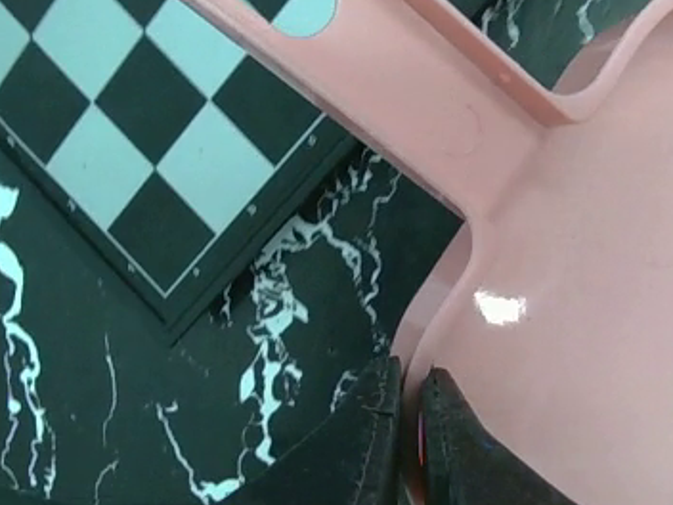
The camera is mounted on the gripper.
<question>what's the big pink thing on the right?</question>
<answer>It looks like a plastic dustpan.</answer>
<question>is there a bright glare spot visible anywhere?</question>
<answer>Yes, there is.</answer>
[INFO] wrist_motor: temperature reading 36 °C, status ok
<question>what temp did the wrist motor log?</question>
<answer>The wrist motor logged 36 °C.</answer>
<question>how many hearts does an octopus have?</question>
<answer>An octopus has three hearts.</answer>
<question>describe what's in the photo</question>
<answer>A gripper is at the edge of a pink dustpan, next to the corner of a chessboard on a dark surface with white marble-like veins.</answer>
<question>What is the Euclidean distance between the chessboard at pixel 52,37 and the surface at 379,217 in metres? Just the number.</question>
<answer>0.143</answer>
